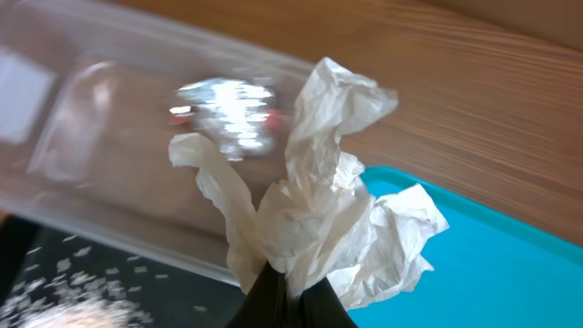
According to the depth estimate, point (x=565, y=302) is 31 centimeters from the camera.
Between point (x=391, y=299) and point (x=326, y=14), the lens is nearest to point (x=391, y=299).
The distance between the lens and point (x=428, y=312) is 31 centimeters.
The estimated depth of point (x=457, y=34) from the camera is 36 centimeters.
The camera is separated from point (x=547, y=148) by 34 centimeters.
